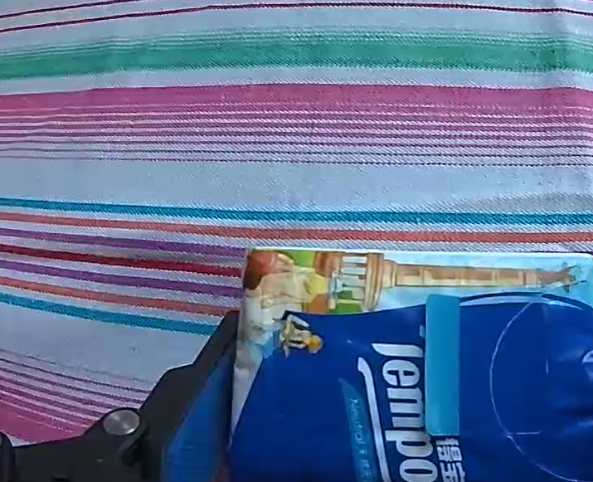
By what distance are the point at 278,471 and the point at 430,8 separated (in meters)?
0.13

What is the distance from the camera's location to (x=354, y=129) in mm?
135

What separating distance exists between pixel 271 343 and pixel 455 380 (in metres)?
0.04

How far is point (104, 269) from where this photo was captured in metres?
0.14

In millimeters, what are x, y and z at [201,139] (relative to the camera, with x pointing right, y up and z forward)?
(-28, 28, 143)

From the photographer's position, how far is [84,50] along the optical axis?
0.16 meters

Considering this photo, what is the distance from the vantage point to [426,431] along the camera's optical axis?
0.09 metres

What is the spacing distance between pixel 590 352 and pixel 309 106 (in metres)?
0.10

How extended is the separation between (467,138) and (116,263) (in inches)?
4.03

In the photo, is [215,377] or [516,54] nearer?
[215,377]

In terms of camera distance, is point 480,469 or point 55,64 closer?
point 480,469

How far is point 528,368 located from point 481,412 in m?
0.01

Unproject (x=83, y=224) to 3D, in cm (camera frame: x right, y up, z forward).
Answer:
(-6.4, 0.3, 14.2)

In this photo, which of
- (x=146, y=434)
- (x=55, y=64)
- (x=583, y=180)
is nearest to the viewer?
(x=146, y=434)

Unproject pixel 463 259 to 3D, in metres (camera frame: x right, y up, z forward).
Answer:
(0.033, -0.004, 0.098)

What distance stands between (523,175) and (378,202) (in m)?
0.04

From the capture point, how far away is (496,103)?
0.426 ft

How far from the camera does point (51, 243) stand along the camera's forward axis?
0.468 feet

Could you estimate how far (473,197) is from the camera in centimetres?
12.4

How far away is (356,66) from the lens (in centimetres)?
14.1

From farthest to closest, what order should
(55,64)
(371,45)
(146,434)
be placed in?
(55,64)
(371,45)
(146,434)

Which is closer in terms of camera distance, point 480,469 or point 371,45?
point 480,469

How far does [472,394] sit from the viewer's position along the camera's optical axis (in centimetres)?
8.8
